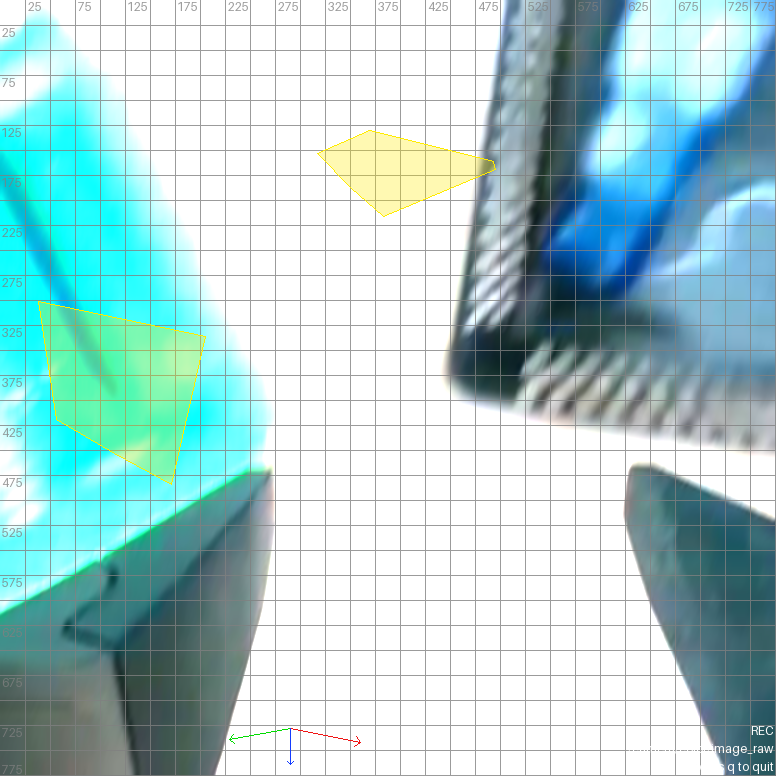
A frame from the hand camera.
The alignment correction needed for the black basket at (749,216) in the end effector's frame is 7.8cm to the right and 3.3cm up.
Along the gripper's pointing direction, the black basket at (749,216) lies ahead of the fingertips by 8.4cm.
